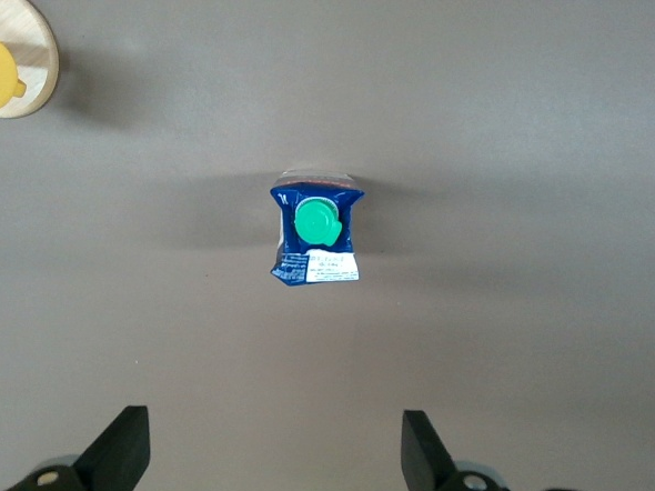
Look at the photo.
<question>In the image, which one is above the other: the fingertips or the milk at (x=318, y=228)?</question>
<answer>the milk at (x=318, y=228)</answer>
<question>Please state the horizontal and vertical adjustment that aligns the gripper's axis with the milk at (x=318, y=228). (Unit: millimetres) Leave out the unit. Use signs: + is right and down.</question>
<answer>(21, -80)</answer>
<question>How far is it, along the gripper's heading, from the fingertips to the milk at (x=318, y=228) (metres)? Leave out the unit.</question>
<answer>0.152</answer>
